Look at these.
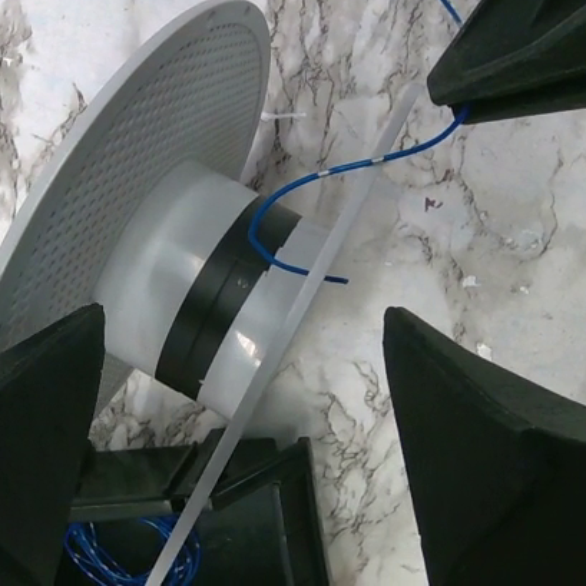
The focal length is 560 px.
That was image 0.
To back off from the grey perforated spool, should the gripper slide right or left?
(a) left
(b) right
b
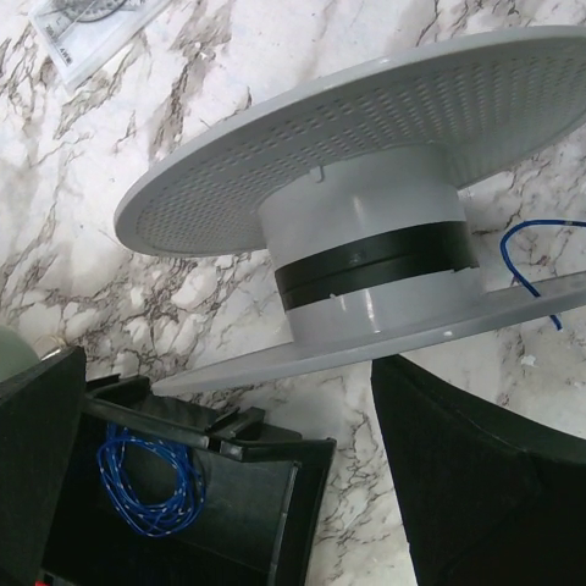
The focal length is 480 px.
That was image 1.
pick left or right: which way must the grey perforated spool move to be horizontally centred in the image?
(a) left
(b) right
a
